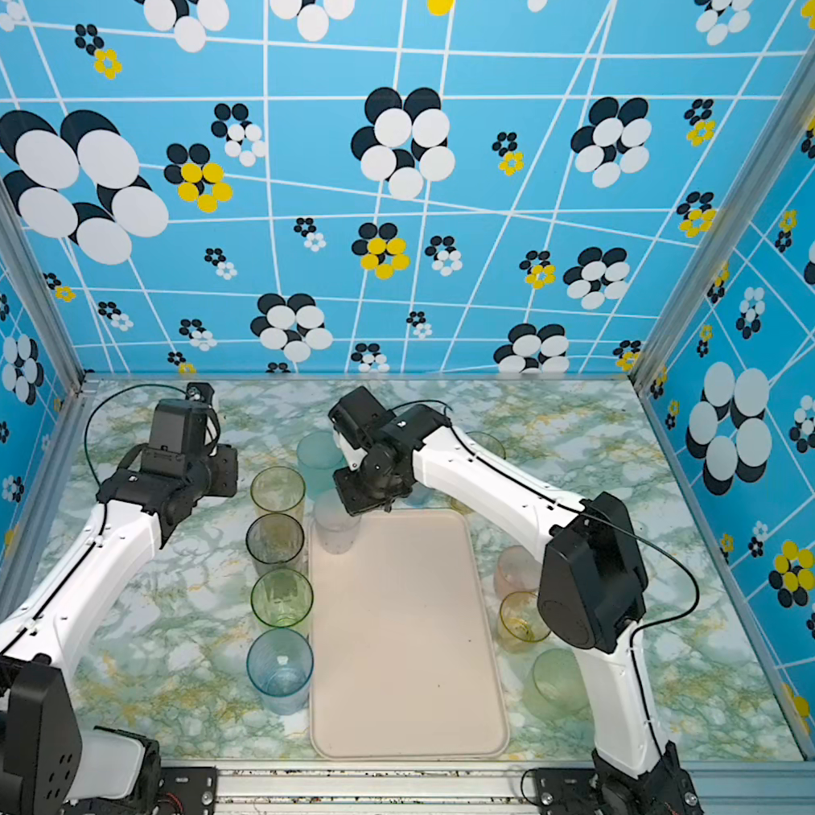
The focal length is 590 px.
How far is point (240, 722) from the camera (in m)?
0.82
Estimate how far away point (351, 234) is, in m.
1.03
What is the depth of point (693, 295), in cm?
106.7
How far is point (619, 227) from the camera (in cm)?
101.0
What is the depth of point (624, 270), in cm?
107.6
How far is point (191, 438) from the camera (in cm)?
66.3
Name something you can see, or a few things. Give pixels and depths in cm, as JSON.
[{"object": "blue clear glass front", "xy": [279, 669], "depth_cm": 85.5}]
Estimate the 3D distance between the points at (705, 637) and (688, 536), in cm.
17.6
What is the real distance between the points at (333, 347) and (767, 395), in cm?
74.5
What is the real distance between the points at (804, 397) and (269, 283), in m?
0.86
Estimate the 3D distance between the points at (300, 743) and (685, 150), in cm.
103.4
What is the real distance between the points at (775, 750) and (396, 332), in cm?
87.2
